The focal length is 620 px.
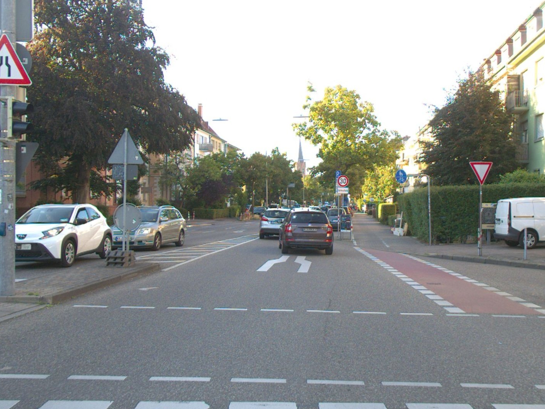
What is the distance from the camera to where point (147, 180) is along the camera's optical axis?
7052 cm

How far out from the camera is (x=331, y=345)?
23.0 feet

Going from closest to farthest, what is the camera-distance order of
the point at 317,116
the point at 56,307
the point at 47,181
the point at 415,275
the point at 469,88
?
the point at 56,307 < the point at 415,275 < the point at 469,88 < the point at 47,181 < the point at 317,116

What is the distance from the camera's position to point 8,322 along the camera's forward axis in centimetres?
825

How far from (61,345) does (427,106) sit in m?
34.8

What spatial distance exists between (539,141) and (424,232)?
10.7m

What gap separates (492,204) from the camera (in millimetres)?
25003

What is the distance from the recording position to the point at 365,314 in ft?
30.5

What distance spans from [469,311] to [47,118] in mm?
34138

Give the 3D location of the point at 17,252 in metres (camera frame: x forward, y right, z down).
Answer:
(14.85, -5.92, 1.06)

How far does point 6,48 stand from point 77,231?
23.5ft

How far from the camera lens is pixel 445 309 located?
9.75m

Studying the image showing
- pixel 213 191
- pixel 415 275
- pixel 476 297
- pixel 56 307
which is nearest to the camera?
pixel 56 307

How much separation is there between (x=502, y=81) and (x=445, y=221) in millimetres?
19878

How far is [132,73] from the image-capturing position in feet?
133

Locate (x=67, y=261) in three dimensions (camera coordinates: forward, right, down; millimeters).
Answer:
(15366, -4958, 1312)

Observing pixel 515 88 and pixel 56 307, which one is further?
pixel 515 88

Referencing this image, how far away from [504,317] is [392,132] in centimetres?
3930

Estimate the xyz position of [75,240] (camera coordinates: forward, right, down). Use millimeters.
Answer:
(15806, -4876, 853)

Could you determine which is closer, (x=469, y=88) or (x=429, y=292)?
(x=429, y=292)

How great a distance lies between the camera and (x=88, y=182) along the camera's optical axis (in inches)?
1791

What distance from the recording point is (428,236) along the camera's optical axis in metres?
27.6

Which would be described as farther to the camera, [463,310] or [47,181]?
[47,181]
